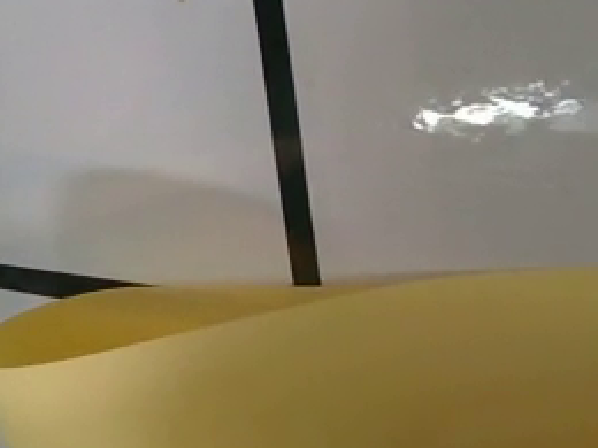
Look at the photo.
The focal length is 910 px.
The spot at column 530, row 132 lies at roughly 7.2 cm from the camera.
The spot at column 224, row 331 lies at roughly 9.3 cm from the camera.
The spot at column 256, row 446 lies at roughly 9.7 cm from the camera.
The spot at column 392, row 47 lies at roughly 7.9 cm from the camera.
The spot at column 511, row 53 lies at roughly 7.1 cm from the camera.
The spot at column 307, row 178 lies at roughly 8.9 cm from the camera.
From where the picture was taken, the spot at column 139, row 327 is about 10.6 cm away.
